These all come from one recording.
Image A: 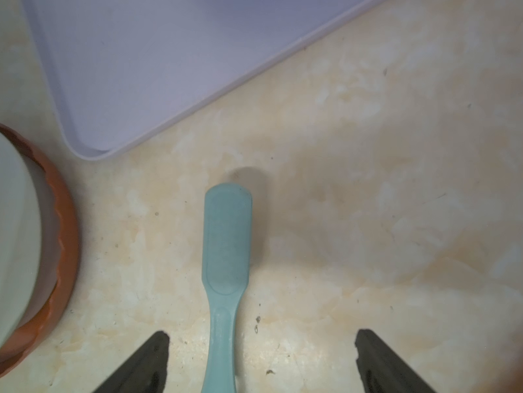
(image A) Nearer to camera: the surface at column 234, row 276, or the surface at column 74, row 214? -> surface at column 234, row 276
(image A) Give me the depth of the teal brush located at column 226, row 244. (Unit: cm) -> 14.8
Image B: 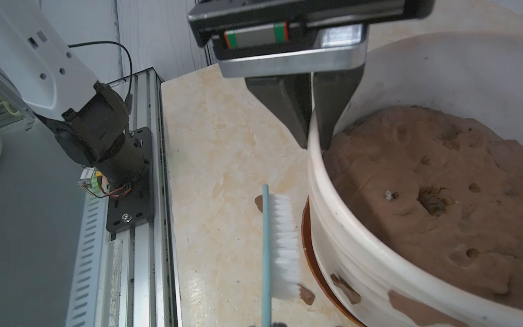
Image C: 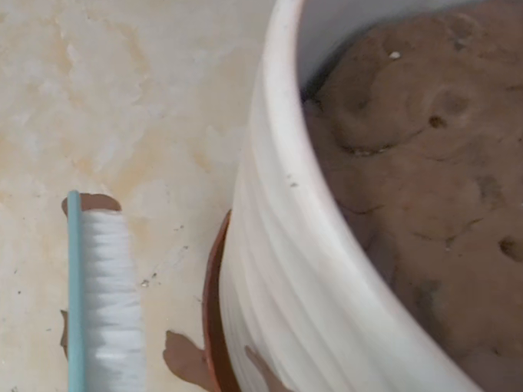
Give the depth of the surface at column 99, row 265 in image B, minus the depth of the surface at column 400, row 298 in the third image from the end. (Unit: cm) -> 17.9
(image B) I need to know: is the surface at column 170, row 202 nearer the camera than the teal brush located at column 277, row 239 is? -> No
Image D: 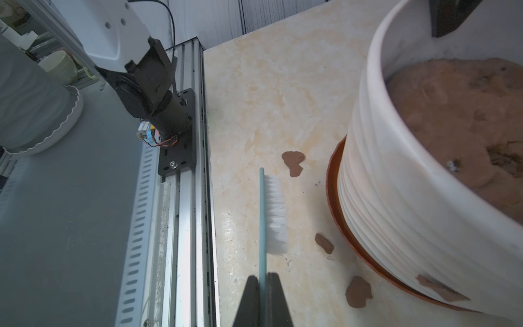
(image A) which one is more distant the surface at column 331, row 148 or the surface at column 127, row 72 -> surface at column 127, row 72
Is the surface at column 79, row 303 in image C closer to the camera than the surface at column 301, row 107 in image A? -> Yes
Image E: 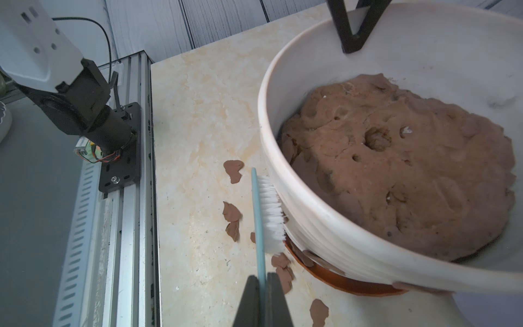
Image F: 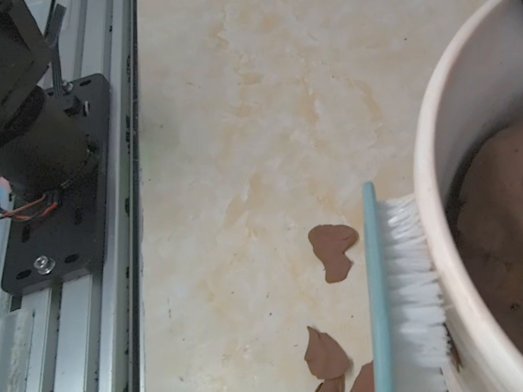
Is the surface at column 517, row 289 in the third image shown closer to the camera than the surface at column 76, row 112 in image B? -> Yes
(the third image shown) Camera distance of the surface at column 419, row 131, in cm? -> 20.5
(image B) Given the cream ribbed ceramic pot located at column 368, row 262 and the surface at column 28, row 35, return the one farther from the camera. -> surface at column 28, row 35
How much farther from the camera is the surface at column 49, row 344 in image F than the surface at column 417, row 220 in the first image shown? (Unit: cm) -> 22.1
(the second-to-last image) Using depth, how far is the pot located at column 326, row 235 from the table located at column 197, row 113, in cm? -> 35.9
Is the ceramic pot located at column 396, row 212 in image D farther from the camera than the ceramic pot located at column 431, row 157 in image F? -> No
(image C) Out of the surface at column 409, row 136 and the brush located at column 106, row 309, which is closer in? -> brush located at column 106, row 309
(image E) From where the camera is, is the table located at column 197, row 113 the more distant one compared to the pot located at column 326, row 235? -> Yes
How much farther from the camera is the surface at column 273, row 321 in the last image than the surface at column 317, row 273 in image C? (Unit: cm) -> 19.1
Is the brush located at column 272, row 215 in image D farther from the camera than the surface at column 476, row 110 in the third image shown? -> No
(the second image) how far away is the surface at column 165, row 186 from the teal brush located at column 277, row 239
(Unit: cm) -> 33.0
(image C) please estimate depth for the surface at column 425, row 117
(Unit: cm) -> 20.8
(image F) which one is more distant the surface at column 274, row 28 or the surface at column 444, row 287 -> surface at column 274, row 28
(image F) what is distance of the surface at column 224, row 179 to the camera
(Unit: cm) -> 38.7
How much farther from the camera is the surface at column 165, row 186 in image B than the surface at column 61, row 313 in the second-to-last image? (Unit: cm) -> 15.4
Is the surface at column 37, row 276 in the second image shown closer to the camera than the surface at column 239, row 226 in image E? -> No
